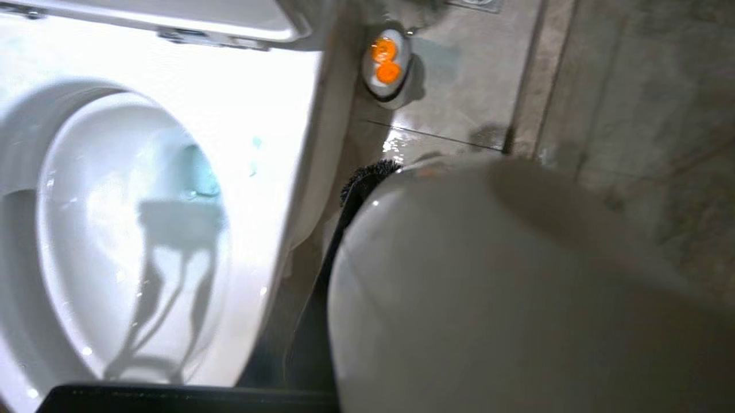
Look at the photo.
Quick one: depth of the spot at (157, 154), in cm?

53.3cm.

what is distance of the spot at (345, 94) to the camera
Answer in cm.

69.6cm.

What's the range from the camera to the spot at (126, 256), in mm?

536mm.

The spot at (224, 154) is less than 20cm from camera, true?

No.

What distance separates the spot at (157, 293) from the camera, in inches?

21.3in.

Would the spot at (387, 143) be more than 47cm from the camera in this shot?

Yes.

